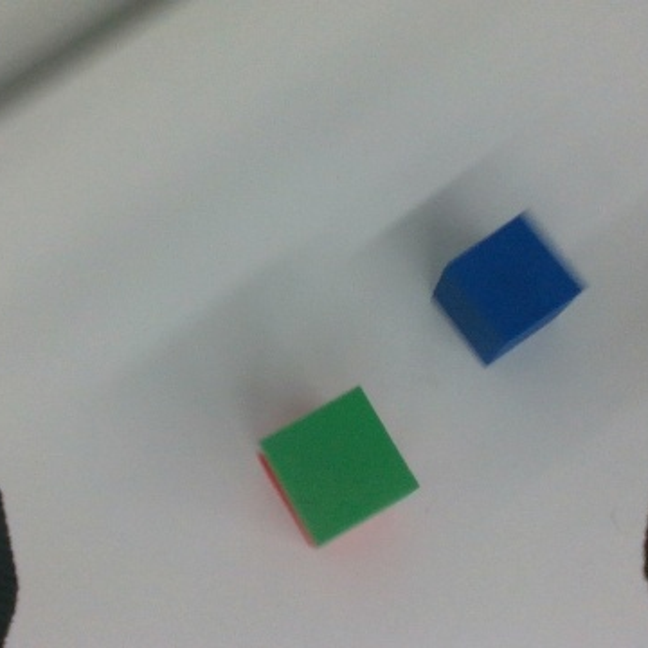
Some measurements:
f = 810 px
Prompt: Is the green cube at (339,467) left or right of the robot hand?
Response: Right, as far as I can tell.

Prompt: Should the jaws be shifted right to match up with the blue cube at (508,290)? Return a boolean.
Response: true

